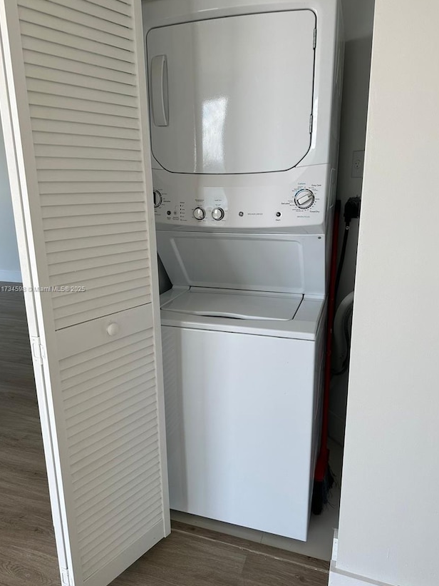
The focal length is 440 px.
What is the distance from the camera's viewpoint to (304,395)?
1.46 meters

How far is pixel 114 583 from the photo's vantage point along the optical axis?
4.93 feet

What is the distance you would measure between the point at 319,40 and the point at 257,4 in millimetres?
228

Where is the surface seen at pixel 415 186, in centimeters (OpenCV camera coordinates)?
(45, -24, 100)

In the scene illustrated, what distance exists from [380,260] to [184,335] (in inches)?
29.8

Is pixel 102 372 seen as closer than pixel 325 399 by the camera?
Yes

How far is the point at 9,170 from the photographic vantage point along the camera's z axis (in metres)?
1.04

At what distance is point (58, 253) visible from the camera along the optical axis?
1140mm

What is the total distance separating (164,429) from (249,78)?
123 cm

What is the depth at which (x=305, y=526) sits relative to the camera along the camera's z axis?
158 cm

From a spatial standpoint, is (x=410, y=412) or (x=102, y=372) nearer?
(x=410, y=412)

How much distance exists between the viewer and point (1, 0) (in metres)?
0.95

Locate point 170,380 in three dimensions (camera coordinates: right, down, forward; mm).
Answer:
(-180, 323, 1625)

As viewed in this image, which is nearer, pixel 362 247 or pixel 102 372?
pixel 362 247

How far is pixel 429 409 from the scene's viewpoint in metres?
1.09

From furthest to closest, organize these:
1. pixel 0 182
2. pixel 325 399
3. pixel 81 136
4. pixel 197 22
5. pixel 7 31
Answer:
pixel 0 182
pixel 325 399
pixel 197 22
pixel 81 136
pixel 7 31

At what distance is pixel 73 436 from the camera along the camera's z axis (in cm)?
125

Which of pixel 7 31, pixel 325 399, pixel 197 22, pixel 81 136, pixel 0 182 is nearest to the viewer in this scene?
pixel 7 31

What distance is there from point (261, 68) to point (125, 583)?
5.81 feet

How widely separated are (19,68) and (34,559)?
1.61m

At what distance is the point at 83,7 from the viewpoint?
1.12 m

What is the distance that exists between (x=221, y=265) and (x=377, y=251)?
0.80 m

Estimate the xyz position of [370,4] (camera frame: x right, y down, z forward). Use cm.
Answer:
(62, -119, 181)
